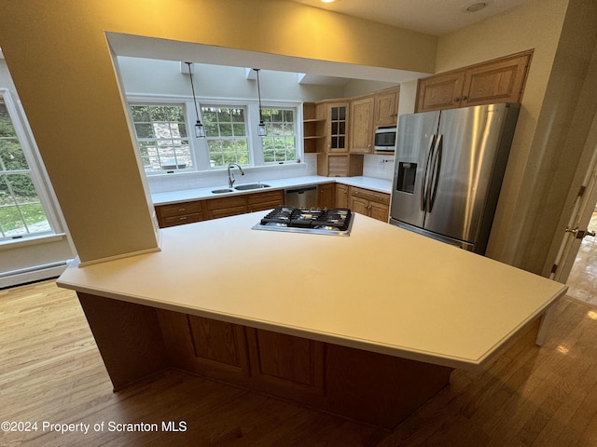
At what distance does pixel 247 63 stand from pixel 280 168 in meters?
2.49

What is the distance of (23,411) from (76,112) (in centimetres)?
184

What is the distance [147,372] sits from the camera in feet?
5.56

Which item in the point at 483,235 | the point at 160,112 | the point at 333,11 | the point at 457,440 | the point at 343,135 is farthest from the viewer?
the point at 343,135

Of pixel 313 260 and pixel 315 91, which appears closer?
pixel 313 260

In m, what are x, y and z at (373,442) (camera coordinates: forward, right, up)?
(1.30, 0.40, -1.16)

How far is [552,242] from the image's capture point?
2.27 meters

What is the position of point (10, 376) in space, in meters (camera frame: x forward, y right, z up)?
(1.75, -2.05, -1.09)

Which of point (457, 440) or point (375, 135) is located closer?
point (457, 440)

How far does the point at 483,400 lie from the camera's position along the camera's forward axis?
1487mm

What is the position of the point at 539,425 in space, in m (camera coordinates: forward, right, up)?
(1.36, 1.33, -1.11)

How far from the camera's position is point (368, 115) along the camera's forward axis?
11.7 ft

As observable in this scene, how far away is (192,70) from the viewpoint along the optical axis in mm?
3295

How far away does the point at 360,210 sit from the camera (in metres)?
3.67

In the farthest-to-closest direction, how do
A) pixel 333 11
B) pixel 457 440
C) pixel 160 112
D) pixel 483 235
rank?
pixel 160 112 → pixel 483 235 → pixel 333 11 → pixel 457 440

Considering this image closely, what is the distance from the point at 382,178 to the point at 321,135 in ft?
4.22

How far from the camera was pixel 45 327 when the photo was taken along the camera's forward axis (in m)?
2.20

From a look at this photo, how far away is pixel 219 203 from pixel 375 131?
7.85ft

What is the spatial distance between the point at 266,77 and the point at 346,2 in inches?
92.9

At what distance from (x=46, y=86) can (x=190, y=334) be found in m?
1.47

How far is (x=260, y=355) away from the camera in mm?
1424

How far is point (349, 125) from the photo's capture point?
3932 millimetres
